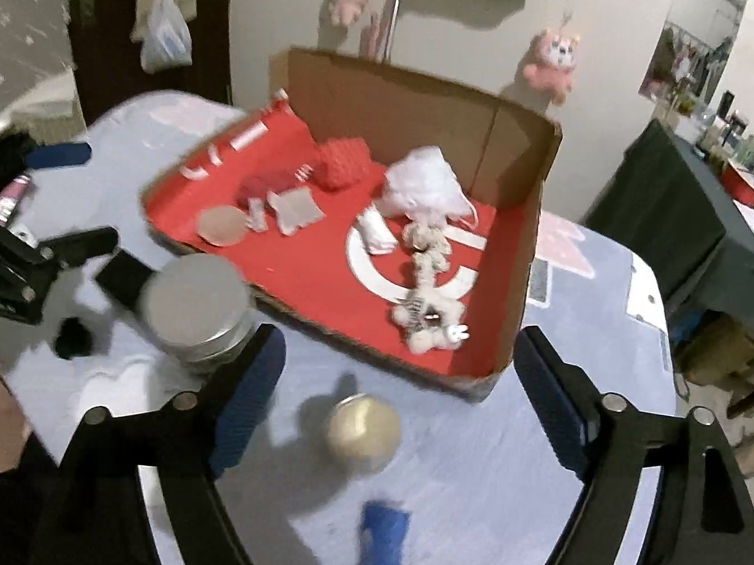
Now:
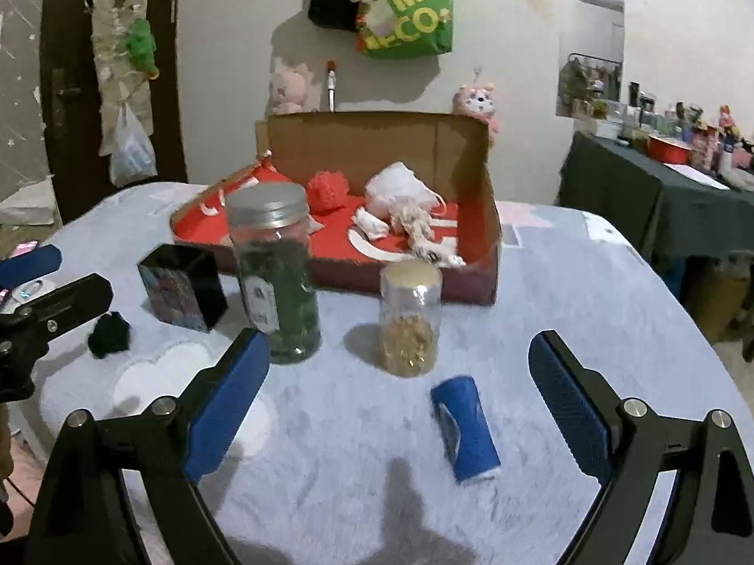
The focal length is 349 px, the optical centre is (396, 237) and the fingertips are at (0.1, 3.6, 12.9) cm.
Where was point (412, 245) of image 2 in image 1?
[414, 287]
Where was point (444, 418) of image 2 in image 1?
[365, 540]
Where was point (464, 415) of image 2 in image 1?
[382, 551]
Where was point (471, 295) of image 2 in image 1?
[455, 391]
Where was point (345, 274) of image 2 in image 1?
[317, 329]
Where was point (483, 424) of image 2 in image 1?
[395, 561]
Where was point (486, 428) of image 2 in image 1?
out of view
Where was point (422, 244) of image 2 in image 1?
[425, 295]
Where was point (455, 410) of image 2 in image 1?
[377, 541]
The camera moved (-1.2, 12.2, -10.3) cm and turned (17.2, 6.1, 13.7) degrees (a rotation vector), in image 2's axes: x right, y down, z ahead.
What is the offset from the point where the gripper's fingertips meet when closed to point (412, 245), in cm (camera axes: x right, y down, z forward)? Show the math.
Same point in image 1: (414, 287)
Lens distortion: small
Without the rotation = (414, 287) rotated by (-17.2, -6.1, -13.7) degrees = (403, 399)
Shift in y = 399 - 245 = 154 px
Pixels from centre = 399 - 237 = 162 px
Depth = (focal length * move down - pixels from centre * move ahead) / shift = (349 * 12.2 - 162 * (-10.3)) / 154 = (4257.8 - (-1668.6)) / 154 = 5926.4 / 154 = 38.5 cm
Right of the camera = (x - centre x) * depth / focal length = (412 - 396) * 38.5 / 349 = 1.8 cm
Down from the camera = (y - centre y) * depth / focal length = (245 - 237) * 38.5 / 349 = 0.9 cm
Offset = (right, down, depth) - fingertips = (1.8, 0.9, 38.5) - (0.1, 3.6, 12.9) = (1.7, -2.7, 25.6) cm
If I closed now, would that point be between the fingertips? no
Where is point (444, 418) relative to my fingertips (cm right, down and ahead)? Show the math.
Same point in image 1: (365, 540)
Lens distortion: too large to triangulate
Depth by eye ≈ 19.8 cm
Right of the camera ≈ 3.0 cm
Down from the camera ≈ 11.4 cm
Offset = (right, down, depth) - fingertips = (3.0, 11.4, 19.8) - (0.1, 3.6, 12.9) = (2.9, 7.8, 6.9) cm
If I closed now, would that point be between the fingertips? no
